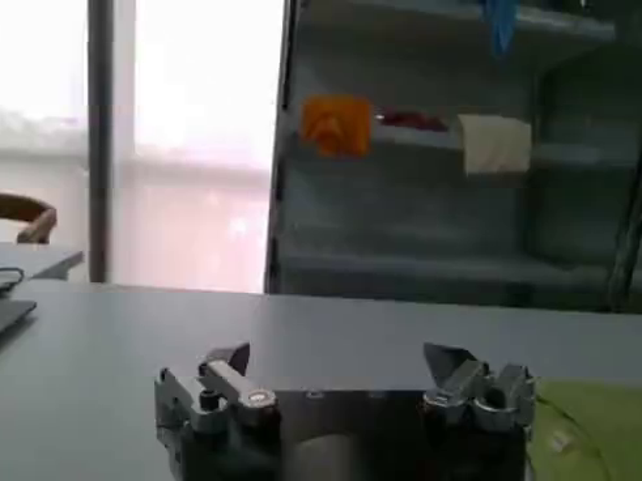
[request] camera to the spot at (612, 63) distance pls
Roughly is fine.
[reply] 1.3 m
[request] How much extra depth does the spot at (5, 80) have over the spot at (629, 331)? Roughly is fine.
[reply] 1.0 m
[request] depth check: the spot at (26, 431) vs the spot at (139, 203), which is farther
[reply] the spot at (139, 203)
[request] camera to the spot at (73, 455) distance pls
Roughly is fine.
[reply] 0.3 m
